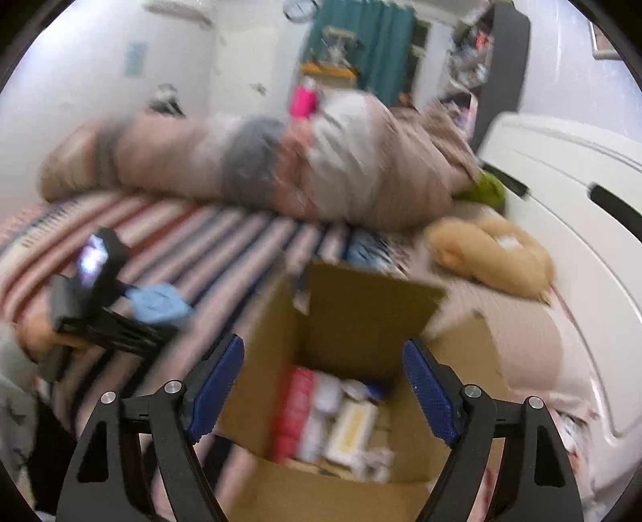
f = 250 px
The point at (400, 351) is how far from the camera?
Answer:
26.2 cm
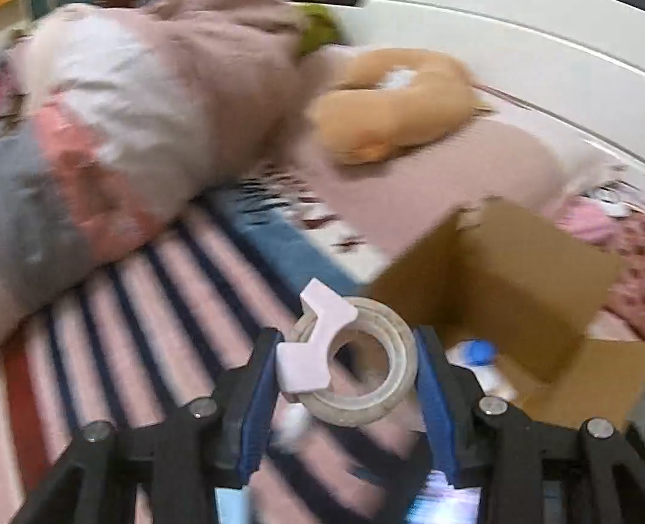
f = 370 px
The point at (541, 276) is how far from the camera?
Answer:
29.6 cm
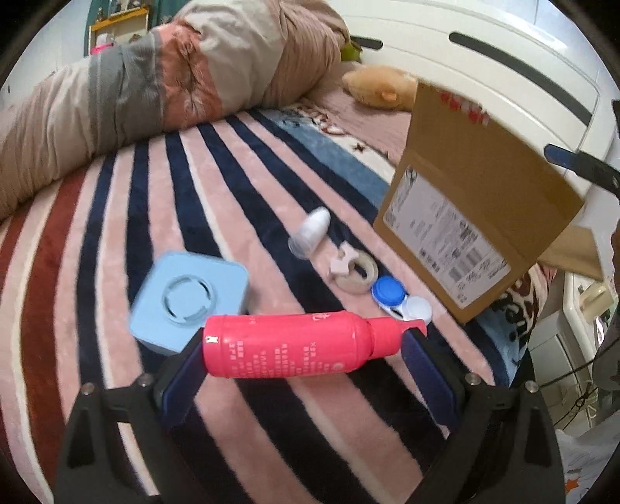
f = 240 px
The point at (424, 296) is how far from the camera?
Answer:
22.1 cm
